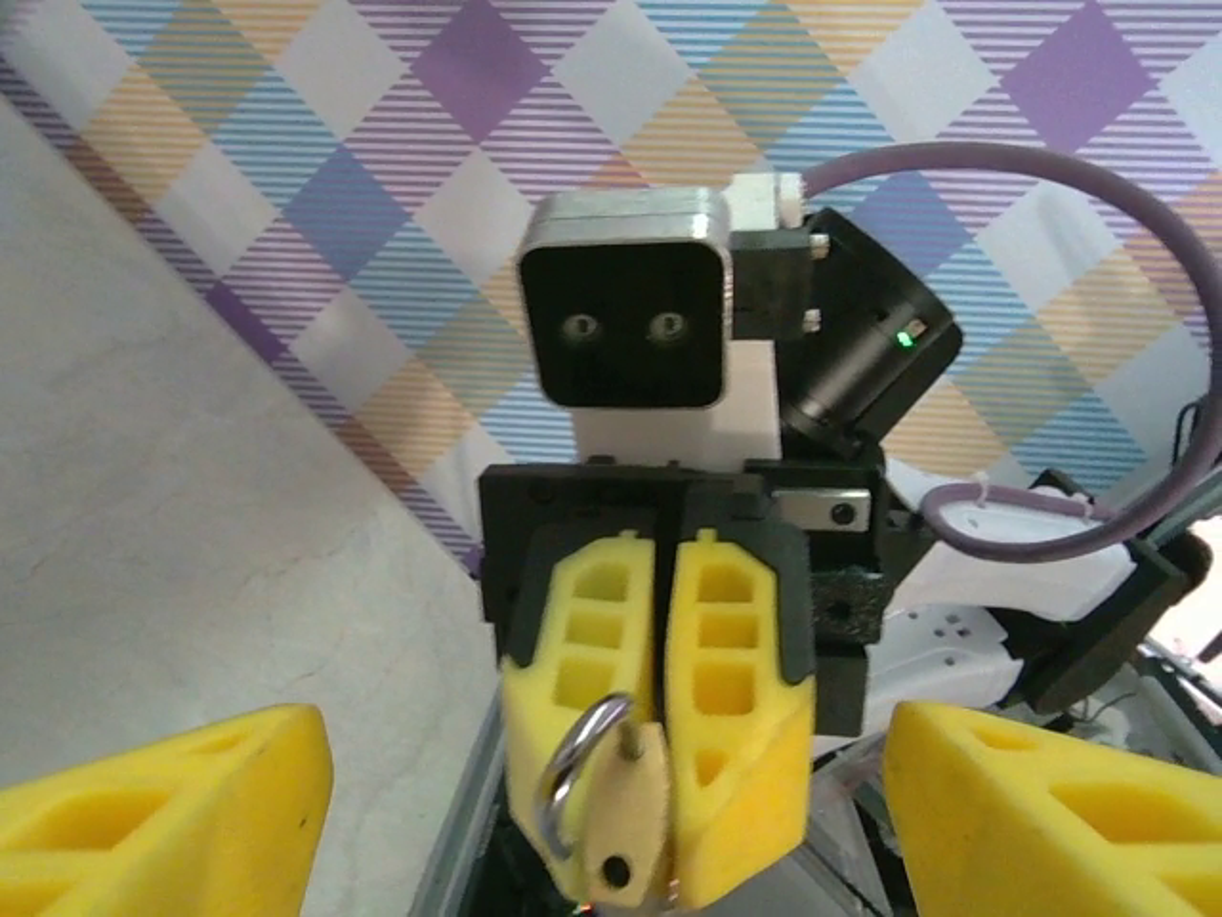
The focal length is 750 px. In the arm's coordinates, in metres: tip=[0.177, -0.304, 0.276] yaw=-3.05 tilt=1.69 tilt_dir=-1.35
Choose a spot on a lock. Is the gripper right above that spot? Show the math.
Lock: pixel (621, 826)
Where the gripper would land: below the picture
Offset right in the picture: about 0.016 m
Offset up in the picture: about 0.009 m
Picture right, in the arm's axes = (cos(yaw), sin(yaw)) = (cos(-3.05), sin(-3.05)) = (-0.996, -0.091)
Picture up, in the arm's axes = (-sin(yaw), cos(yaw)) = (0.091, -0.996)
Move = offset right * picture right + offset up * picture up = 0.016 * (-0.996, -0.091) + 0.009 * (0.091, -0.996) = (-0.015, -0.010) m
Target = tip + move = (0.177, -0.304) + (-0.015, -0.010) = (0.162, -0.314) m
Length of the move = sqrt((-0.015)^2 + (-0.010)^2) = 0.018 m
Lined up (within 0.02 m)? 0.018 < 0.02, so yes
